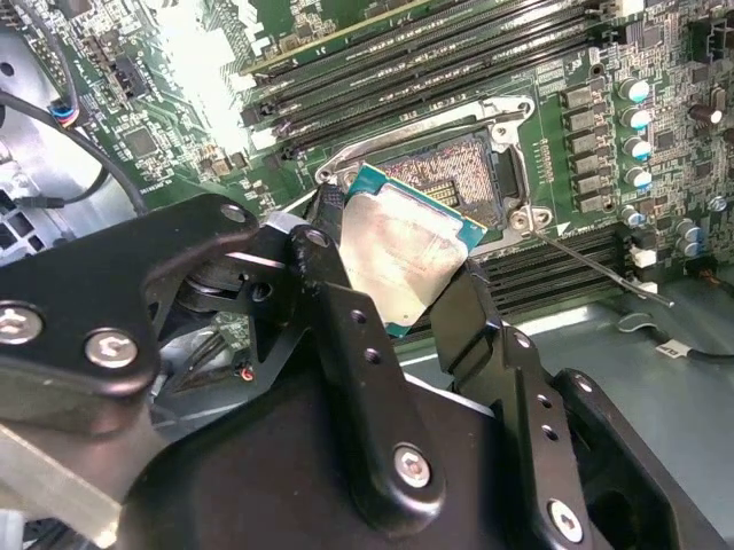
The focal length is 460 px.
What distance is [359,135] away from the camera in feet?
0.671

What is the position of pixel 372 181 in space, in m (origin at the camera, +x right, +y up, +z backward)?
(0.002, 0.027, -0.133)

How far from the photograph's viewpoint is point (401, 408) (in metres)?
0.070

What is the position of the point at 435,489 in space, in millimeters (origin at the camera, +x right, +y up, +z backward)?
(9, -29, -61)

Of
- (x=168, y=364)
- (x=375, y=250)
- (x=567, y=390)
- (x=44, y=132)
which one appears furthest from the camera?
(x=168, y=364)

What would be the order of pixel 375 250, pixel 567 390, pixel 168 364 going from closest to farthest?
pixel 567 390 < pixel 375 250 < pixel 168 364

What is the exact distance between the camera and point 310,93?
192mm

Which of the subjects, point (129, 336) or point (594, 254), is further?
point (594, 254)

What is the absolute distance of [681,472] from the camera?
171mm

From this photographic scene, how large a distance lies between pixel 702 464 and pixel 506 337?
0.398 feet

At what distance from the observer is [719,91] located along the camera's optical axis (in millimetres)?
190

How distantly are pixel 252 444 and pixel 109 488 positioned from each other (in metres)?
0.017

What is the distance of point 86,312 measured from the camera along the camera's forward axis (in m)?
0.062

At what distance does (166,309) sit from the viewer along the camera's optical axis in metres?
0.090

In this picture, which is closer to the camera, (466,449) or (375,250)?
(466,449)

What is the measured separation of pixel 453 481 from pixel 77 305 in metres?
0.062

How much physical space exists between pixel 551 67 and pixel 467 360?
0.448ft

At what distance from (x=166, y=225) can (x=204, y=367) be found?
24.0cm

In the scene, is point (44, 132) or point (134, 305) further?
point (44, 132)

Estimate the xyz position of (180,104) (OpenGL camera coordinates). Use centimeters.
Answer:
(-8.1, 7.4, -20.0)

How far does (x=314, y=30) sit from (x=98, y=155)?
0.112 meters

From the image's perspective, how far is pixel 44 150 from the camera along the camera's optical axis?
8.87 inches

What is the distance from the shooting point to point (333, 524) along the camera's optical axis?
57 mm
